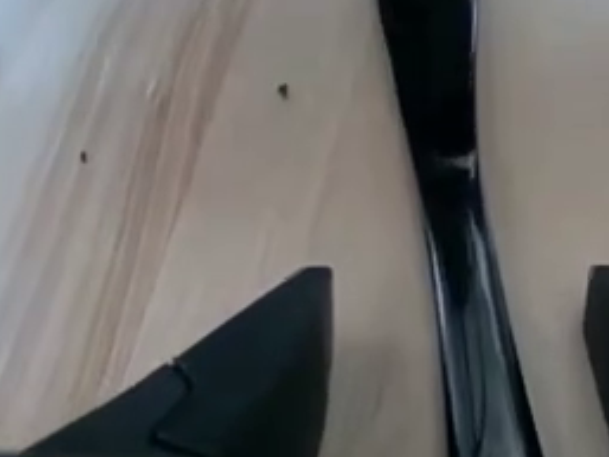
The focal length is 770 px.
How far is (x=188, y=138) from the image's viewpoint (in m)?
0.14

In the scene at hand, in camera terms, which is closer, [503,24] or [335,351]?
[335,351]

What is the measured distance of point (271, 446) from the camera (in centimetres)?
7.5

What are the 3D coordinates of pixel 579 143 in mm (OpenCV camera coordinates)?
(48, -15, 129)

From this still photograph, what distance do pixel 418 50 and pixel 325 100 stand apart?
20mm

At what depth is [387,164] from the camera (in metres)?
0.13

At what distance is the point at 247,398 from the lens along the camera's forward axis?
0.229 ft

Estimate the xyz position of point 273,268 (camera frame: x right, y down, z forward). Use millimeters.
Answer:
(-4, 6, 124)

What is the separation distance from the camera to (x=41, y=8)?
0.18m

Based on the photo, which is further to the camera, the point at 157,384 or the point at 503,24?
the point at 503,24

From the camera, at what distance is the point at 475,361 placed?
0.10m

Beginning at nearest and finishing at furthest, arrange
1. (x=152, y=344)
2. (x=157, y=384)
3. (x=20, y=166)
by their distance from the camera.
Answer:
(x=157, y=384), (x=152, y=344), (x=20, y=166)

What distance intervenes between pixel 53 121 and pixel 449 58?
77 mm

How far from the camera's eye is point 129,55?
162 millimetres

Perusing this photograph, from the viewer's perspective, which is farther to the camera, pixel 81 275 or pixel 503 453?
pixel 81 275

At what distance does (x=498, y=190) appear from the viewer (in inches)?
4.96

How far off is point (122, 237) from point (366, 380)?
5.0cm

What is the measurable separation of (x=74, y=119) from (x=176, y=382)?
0.09 metres

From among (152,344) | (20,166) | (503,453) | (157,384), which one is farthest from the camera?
(20,166)

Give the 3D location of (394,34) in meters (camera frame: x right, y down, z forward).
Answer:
(0.017, -0.037, 0.143)

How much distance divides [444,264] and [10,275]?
72mm

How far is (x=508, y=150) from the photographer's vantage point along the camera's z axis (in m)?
0.13
